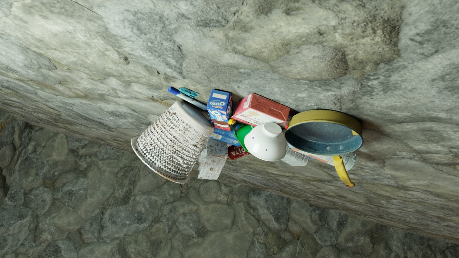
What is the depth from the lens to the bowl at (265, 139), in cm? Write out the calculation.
Edges: (243, 141), (286, 141)
Actual span across the line of sight ≈ 11.2 cm
Apparent span = 286 − 243 = 43 px
Focal length ≈ 330 px
Depth = focal length × actual span ÷ apparent span = 330 × 11.2 ÷ 43 = 86.0 cm
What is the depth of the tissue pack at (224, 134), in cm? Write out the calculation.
Edges: (211, 134), (240, 144)
Actual span across the line of sight ≈ 10.6 cm
Apparent span = √((240 − 211)² + (144 − 134)²) = 31 px
Depth = focal length × actual span ÷ apparent span = 330 × 10.6 ÷ 31 = 112.8 cm
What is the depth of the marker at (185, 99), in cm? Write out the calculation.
Edges: (168, 87), (206, 108)
Actual span across the line of sight ≈ 13.3 cm
Apparent span = √((206 − 168)² + (108 − 87)²) = 43 px
Depth = focal length × actual span ÷ apparent span = 330 × 13.3 ÷ 43 = 102.1 cm
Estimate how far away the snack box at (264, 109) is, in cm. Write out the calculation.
Edges: (237, 103), (286, 122)
Actual span across the line of sight ≈ 14.3 cm
Apparent span = √((286 − 237)² + (122 − 103)²) = 53 px
Depth = focal length × actual span ÷ apparent span = 330 × 14.3 ÷ 53 = 89.0 cm
